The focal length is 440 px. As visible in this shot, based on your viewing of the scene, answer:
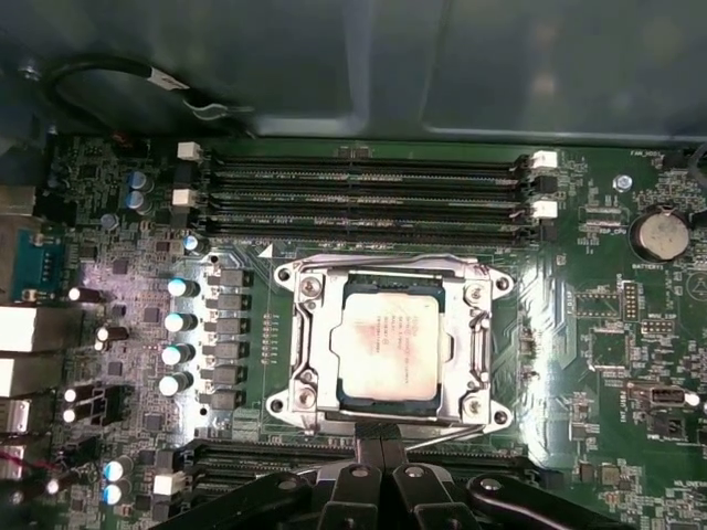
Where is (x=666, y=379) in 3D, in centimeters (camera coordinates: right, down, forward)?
(13.2, 4.6, 18.2)

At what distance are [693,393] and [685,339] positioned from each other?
24 millimetres

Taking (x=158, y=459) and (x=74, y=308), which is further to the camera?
(x=74, y=308)

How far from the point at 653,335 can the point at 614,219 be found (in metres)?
0.052

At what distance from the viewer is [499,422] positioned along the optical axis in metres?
0.182

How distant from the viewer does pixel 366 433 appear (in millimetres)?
148

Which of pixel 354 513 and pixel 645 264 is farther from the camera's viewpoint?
pixel 645 264

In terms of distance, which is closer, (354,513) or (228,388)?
(354,513)

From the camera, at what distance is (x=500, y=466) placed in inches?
6.90

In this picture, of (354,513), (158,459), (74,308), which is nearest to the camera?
(354,513)

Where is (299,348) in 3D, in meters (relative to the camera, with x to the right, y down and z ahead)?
(-0.022, 0.033, 0.185)

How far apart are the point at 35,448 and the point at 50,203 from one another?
0.102 m

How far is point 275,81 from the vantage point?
160 mm

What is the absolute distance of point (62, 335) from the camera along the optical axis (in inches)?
7.20

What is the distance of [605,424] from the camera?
7.11 inches

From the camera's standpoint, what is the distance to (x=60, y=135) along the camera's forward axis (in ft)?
0.666

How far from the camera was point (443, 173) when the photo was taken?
191 mm

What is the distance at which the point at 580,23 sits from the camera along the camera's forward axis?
11.9cm

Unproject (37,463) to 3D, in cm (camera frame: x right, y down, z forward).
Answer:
(-12.0, 7.4, 16.5)

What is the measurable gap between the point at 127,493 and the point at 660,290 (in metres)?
0.241

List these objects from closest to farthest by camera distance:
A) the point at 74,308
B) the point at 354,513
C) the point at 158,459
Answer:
the point at 354,513
the point at 158,459
the point at 74,308

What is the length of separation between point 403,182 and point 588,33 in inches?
3.42

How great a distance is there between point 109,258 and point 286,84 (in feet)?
0.367
